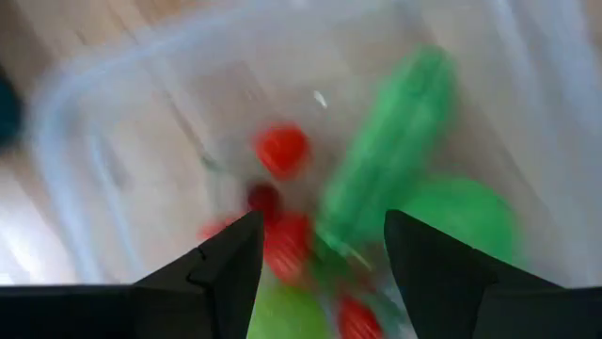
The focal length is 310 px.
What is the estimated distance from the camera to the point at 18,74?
0.172 meters

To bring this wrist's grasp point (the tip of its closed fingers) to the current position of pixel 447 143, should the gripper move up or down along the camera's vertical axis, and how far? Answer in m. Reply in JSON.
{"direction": "up", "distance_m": 0.034}

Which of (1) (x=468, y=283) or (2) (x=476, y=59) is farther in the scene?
(2) (x=476, y=59)

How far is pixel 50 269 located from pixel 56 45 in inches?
5.10

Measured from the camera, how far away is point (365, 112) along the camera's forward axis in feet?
0.510

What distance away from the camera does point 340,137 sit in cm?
15.7

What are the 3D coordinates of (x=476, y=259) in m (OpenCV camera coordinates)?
(0.039, 0.020, 0.069)

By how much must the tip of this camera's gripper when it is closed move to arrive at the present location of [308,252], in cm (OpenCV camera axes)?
(-0.8, 1.6, 2.4)

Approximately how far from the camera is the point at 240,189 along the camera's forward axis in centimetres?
16.4

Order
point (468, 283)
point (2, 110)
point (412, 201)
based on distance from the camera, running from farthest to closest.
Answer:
point (2, 110) → point (412, 201) → point (468, 283)

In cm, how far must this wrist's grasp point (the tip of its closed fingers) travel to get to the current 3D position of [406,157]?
4.5

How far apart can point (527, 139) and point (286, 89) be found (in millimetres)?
123

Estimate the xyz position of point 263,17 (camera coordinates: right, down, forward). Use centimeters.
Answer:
(-2.1, -8.0, 15.7)

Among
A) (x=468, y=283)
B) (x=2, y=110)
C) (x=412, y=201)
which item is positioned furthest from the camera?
(x=2, y=110)

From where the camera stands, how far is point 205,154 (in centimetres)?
16.5

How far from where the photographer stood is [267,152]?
144mm

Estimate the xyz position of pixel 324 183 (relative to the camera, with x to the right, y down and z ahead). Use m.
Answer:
(0.011, 0.006, 0.160)

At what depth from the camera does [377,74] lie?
0.504 ft

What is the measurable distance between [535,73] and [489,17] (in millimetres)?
36

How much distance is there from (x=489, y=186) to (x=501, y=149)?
0.77 inches

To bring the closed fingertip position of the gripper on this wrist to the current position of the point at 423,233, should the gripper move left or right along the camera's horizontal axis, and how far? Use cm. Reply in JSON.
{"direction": "right", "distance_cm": 2.3}

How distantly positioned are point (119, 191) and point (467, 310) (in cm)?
17.6

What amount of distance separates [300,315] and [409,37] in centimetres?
14.4

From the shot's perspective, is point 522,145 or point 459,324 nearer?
point 459,324

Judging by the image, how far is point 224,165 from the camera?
164mm

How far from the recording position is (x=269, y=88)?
15.9 centimetres
